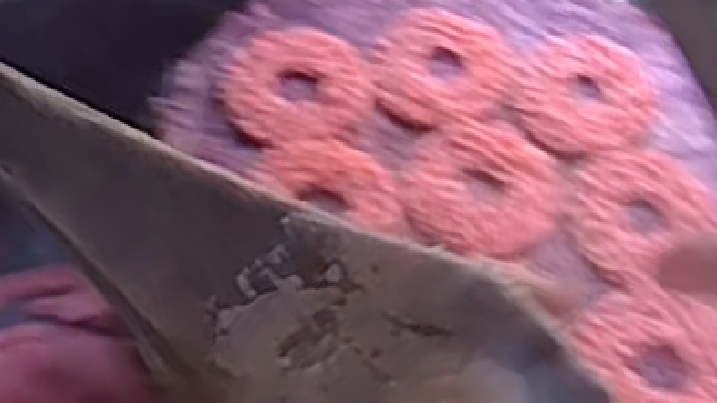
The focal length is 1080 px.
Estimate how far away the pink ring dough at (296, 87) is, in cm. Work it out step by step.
Opposite edges: (218, 90), (373, 90)
Actual size ≈ 8.7 cm
Size in the image = 373 - 218 = 155 px
Distance = focal length * actual size / size in the image = 1080 * 8.7 / 155 = 60.6 cm
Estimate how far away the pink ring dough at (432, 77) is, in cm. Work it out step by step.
Opposite edges: (372, 68), (509, 68)
Actual size ≈ 7.9 cm
Size in the image = 509 - 372 = 137 px
Distance = focal length * actual size / size in the image = 1080 * 7.9 / 137 = 62.3 cm
